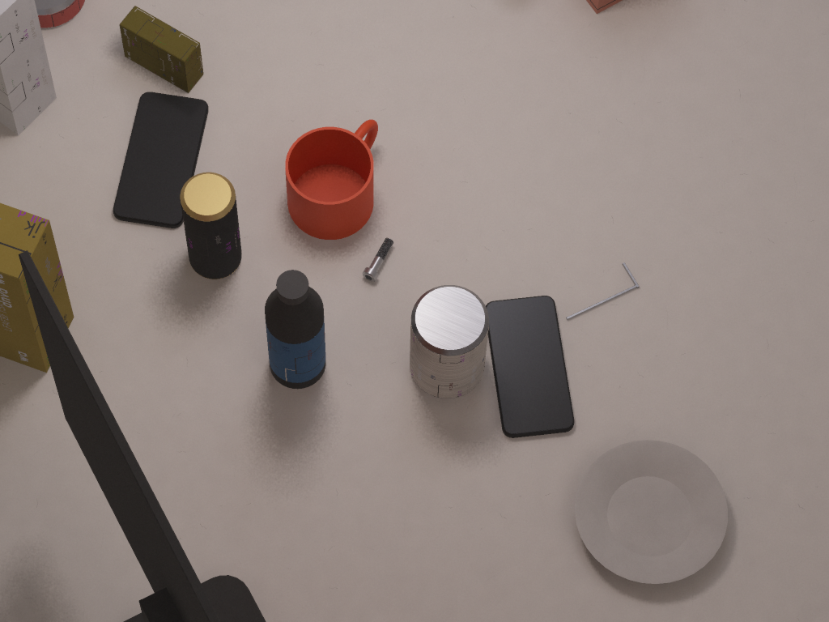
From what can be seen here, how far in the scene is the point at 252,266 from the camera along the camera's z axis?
249.5 centimetres

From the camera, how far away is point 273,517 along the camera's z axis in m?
2.380

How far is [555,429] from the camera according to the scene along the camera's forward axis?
7.924 ft

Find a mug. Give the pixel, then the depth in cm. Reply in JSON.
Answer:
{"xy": [331, 181], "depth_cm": 253.3}

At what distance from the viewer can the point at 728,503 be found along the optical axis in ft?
7.853

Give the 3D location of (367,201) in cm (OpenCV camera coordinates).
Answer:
(-4.6, -10.9, 248.1)

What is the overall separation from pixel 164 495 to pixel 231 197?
0.293 m

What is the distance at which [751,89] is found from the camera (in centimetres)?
259.2

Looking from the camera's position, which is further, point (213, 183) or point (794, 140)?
point (794, 140)

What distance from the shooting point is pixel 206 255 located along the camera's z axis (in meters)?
2.437

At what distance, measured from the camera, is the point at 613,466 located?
2394 mm

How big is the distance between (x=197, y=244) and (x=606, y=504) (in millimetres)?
469

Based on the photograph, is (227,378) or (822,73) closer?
(227,378)

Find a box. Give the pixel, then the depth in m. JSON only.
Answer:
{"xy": [161, 48], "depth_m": 2.528}

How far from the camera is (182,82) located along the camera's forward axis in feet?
8.413

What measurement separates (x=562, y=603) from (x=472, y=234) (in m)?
0.399

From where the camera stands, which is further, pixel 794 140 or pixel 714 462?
pixel 794 140

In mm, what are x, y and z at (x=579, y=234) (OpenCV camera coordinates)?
(167, -77, 2516)

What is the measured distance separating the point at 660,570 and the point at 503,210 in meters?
0.415
